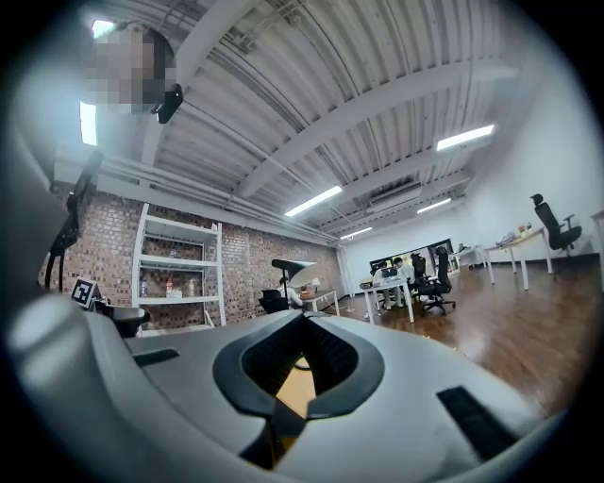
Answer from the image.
Q: camera to the spot at <364, 205> distance pls
A: 4.13 meters.
Q: camera to the spot at <308, 236> distance pls
A: 4.90 meters.
Q: camera to the spot at <427, 223> distance pls
A: 4.28 meters.
Q: camera to the spot at <206, 156> distance pls
A: 1.74 meters.
Q: camera to the spot at <236, 303> distance pls
A: 2.15 meters.
Q: camera to the spot at <387, 158> distance pls
A: 2.37 meters.
